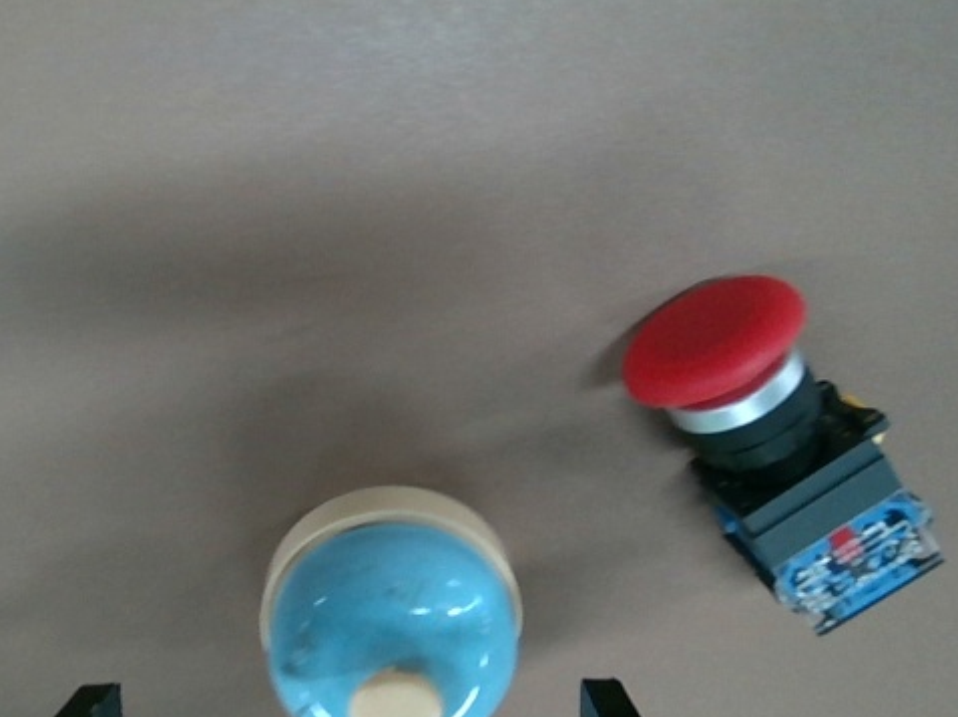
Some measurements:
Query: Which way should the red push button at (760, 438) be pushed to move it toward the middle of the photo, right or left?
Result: Left
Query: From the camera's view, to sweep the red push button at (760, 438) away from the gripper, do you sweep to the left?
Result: No
